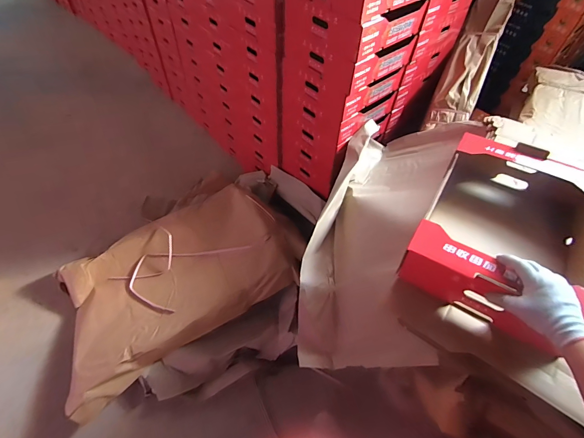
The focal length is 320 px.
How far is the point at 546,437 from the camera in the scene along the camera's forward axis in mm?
635

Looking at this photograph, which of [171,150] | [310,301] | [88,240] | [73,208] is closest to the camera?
[310,301]

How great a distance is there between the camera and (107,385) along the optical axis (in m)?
1.097

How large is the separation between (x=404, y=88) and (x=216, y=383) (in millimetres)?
1242

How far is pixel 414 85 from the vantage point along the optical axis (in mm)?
1193

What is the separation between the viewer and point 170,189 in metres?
1.945

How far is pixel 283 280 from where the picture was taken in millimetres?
1208

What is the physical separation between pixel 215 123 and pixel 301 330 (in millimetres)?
1298

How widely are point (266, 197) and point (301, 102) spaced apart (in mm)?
526

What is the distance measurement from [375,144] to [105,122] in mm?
1870

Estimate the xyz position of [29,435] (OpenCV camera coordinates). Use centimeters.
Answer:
(-85.3, 70.2, 114.1)

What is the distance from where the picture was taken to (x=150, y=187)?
1.970 metres

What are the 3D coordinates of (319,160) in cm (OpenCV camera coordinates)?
(10.8, -22.7, 123.4)

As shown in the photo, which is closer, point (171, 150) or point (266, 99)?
point (266, 99)

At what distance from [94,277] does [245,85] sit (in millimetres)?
977

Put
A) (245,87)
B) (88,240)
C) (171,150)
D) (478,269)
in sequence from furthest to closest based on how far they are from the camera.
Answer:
(171,150)
(88,240)
(245,87)
(478,269)

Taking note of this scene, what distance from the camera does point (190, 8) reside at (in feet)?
4.578

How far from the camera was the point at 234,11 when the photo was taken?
108.9 centimetres

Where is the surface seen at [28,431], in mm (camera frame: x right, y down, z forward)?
(-861, 692, 1146)

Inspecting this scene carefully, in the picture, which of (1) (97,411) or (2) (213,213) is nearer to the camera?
(1) (97,411)

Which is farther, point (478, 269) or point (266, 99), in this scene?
point (266, 99)

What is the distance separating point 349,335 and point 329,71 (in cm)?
76.0

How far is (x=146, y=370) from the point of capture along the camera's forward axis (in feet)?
3.849
